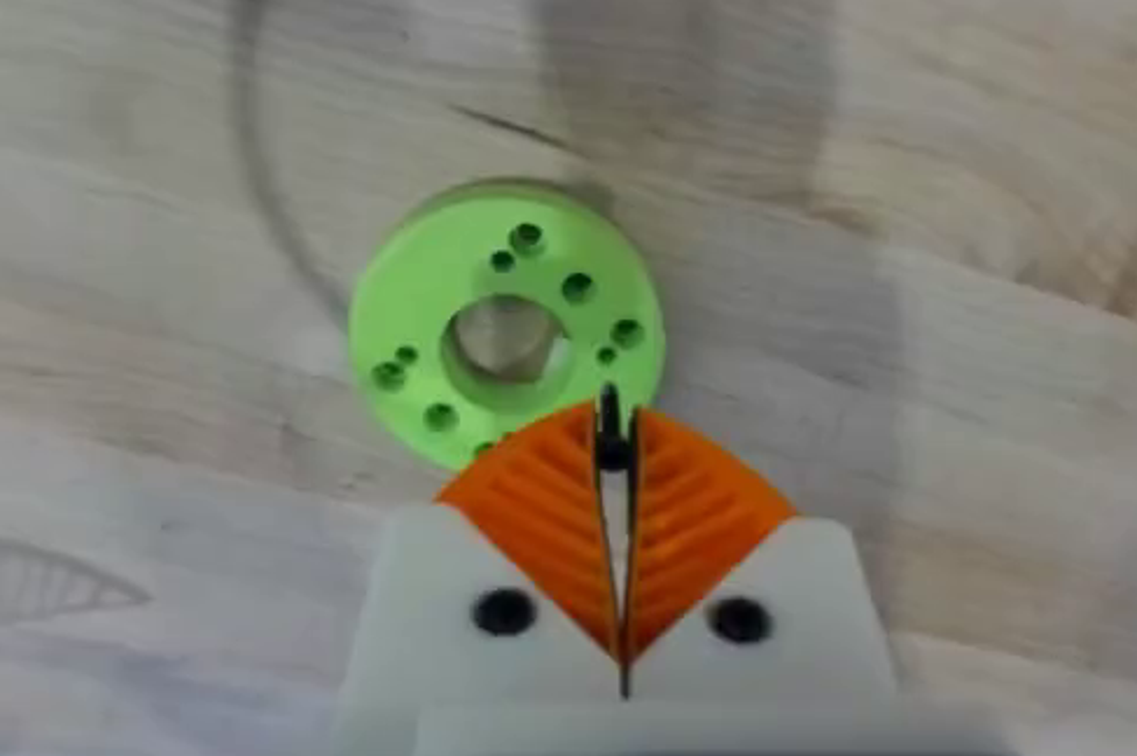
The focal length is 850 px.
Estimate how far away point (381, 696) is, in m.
0.127
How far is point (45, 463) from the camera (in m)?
0.278
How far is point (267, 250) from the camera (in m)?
0.243
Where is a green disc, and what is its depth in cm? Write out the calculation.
Position in the image: (500, 239)
Endpoints: (353, 362), (642, 267)
Size in pixels = √((642 − 353)² + (362 − 267)²) = 304 px
Actual size ≈ 8.5 cm
Depth = focal length × actual size ÷ size in pixels = 850 × 8.5 ÷ 304 = 23.8 cm
